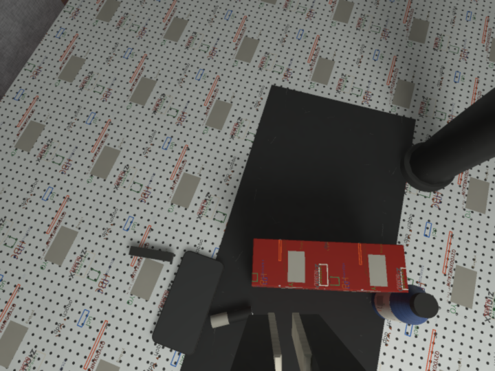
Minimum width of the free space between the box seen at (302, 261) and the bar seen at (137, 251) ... 13.4 cm
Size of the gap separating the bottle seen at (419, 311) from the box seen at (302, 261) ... 0.6 cm
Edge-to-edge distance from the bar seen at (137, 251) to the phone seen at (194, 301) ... 1.5 cm
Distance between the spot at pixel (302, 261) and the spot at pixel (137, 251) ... 28.7 cm
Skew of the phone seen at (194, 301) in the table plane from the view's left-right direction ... 71°
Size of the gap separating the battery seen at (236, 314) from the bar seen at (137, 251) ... 10.8 cm
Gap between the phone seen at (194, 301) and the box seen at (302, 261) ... 4.7 cm
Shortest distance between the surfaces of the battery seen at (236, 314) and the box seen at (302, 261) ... 2.9 cm
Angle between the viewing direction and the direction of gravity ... 18°
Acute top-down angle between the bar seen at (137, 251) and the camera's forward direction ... 78°
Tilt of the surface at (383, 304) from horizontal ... 90°
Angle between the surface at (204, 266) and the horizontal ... 0°
